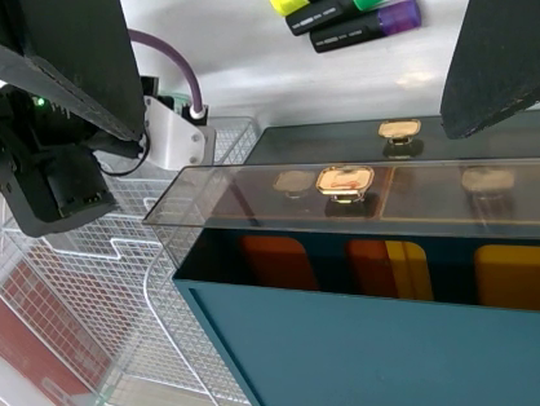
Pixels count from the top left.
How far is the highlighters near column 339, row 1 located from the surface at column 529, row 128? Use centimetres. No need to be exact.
20

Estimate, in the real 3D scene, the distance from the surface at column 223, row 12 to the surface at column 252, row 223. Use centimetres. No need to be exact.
25

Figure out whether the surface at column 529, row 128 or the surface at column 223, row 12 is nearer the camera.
surface at column 529, row 128

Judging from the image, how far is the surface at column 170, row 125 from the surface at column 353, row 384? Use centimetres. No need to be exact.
28

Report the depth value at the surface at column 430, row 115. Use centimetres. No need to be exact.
50

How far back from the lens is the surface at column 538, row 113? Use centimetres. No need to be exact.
45

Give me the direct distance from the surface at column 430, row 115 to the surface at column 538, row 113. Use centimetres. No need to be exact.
10

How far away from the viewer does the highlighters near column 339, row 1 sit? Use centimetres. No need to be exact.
44

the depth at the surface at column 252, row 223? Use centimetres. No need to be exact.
38

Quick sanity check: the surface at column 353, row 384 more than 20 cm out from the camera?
Yes.

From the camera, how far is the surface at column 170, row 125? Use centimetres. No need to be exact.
44

